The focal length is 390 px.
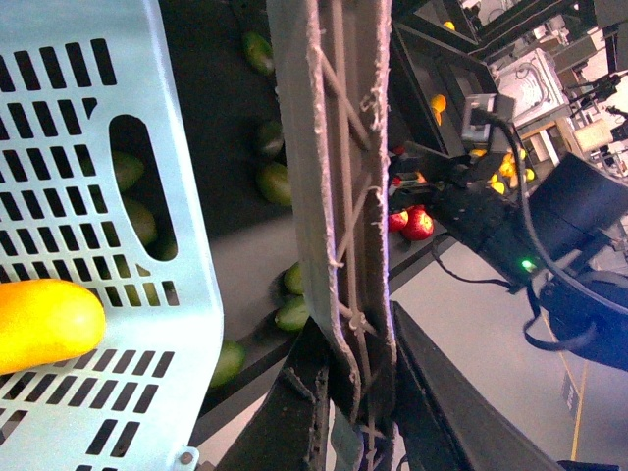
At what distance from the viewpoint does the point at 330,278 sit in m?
0.066

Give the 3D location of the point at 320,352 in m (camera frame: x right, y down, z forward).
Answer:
(0.001, 0.022, 0.076)

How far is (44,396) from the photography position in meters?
0.243

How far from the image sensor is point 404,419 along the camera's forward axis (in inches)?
2.99

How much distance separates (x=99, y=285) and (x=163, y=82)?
148mm

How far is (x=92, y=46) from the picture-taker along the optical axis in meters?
0.215

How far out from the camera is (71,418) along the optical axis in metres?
0.230

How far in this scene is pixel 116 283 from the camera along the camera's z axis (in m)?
0.273

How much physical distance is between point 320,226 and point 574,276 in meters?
0.289

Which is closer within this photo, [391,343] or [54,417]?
[391,343]

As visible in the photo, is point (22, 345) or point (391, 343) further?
point (22, 345)

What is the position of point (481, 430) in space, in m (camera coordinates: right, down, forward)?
(0.026, 0.030, 0.061)

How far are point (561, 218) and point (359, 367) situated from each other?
0.268 metres

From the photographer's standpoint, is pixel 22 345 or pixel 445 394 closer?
pixel 445 394

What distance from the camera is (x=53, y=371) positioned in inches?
10.12

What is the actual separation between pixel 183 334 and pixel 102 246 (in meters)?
0.080

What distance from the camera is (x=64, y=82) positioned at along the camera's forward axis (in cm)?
22.3

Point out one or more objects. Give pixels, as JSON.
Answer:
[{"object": "mango", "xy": [43, 325]}]
